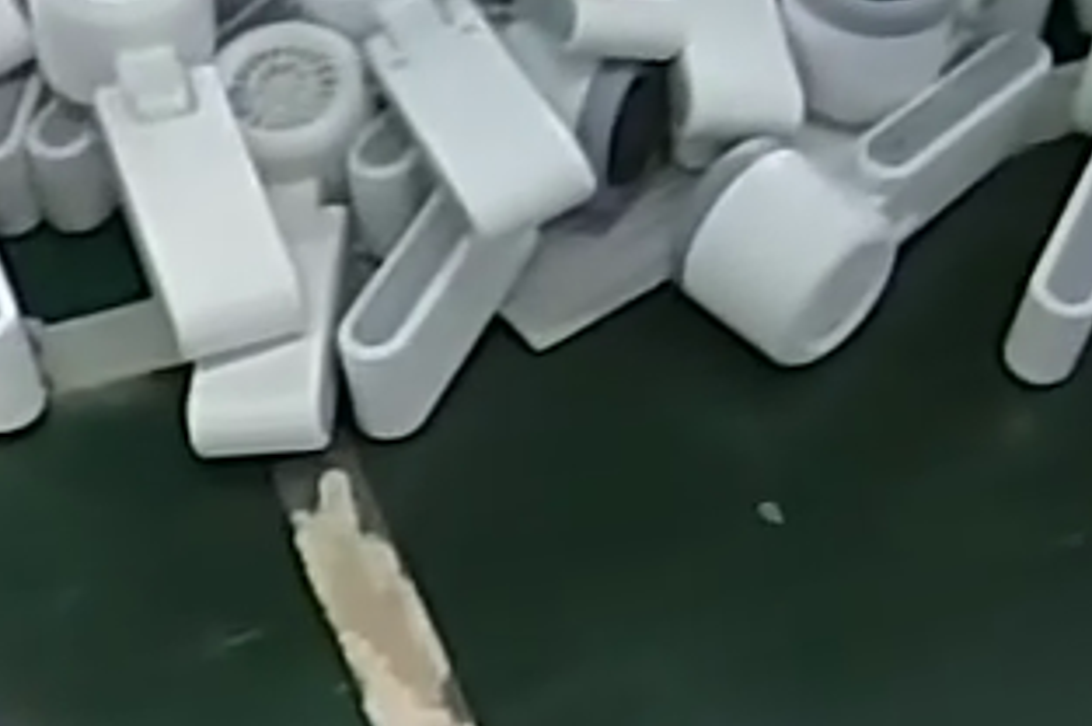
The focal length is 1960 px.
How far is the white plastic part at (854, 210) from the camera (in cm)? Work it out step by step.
Edges: (1030, 35), (747, 345)
True size ≈ 14.2 cm
Apparent size = √((1030 - 747)² + (345 - 35)²) = 420 px
Distance = focal length · true size / apparent size = 1960 · 14.2 / 420 = 66.3 cm
